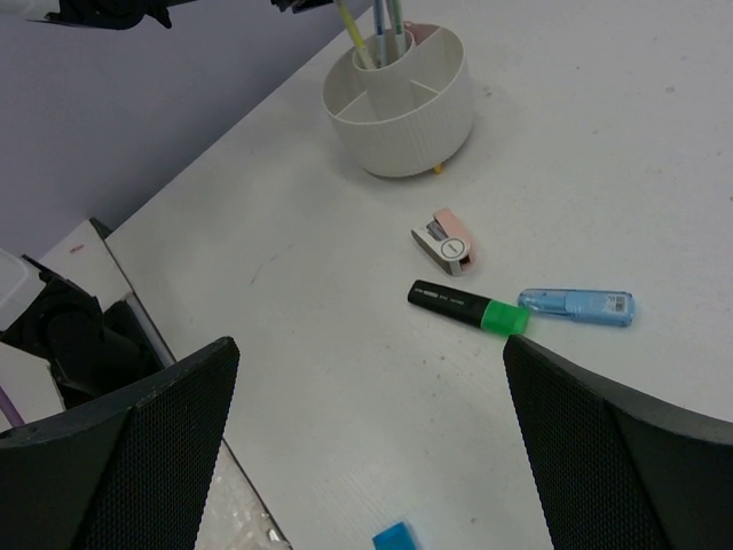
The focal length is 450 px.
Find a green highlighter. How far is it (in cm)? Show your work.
Location: (493, 315)
Endpoints: (410, 291), (525, 326)
Size in pixels = √((525 − 410)² + (326 − 291)²) = 120 px
True size ≈ 10.4 cm
Distance from the camera = focal length × true size ÷ size in pixels = 450 × 10.4 ÷ 120 = 39.0 cm
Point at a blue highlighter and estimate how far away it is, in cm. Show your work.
Location: (612, 308)
Endpoints: (575, 320), (577, 290)
Size in pixels = √((577 − 575)² + (320 − 290)²) = 30 px
True size ≈ 2.4 cm
Distance from the camera = focal length × true size ÷ size in pixels = 450 × 2.4 ÷ 30 = 36.0 cm
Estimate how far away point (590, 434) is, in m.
0.09
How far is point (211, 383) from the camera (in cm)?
12.6
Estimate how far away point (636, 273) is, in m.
0.36
